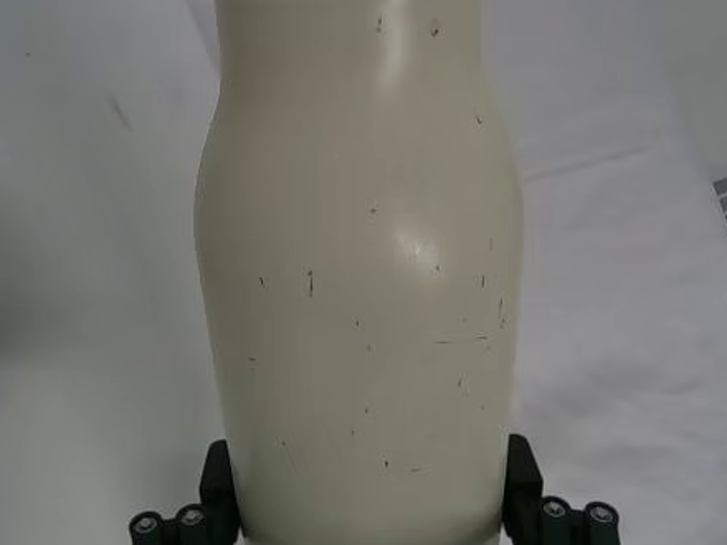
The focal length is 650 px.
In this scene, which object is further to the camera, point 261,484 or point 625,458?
point 625,458

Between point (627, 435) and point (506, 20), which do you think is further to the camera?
point (627, 435)

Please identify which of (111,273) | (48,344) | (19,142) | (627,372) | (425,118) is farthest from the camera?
(627,372)

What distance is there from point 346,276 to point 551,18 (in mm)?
442

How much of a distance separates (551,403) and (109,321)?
0.393 m

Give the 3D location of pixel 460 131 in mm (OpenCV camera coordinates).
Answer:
(16, -24, 111)

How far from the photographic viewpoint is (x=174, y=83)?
1.309 ft

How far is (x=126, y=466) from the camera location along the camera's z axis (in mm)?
239

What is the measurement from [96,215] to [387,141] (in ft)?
0.680

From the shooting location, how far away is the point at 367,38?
10.1 cm

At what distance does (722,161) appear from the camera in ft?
2.243

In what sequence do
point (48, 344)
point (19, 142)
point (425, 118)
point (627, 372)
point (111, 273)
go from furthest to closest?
point (627, 372) > point (111, 273) > point (19, 142) > point (48, 344) > point (425, 118)

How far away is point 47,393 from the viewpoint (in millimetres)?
215

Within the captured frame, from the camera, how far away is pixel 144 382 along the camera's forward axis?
26.7cm

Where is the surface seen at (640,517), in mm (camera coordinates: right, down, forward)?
(229, 204, 552)

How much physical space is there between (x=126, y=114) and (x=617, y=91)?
0.354m

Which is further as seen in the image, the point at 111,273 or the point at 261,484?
the point at 111,273

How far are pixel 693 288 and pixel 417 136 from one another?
471 millimetres

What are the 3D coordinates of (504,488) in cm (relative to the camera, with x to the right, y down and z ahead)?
(3.3, 5.0, 15.5)

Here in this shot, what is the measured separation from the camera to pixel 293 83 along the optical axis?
0.342 ft

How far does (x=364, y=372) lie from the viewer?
0.393 ft

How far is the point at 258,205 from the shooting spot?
0.111 m

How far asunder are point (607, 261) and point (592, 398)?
0.114 metres
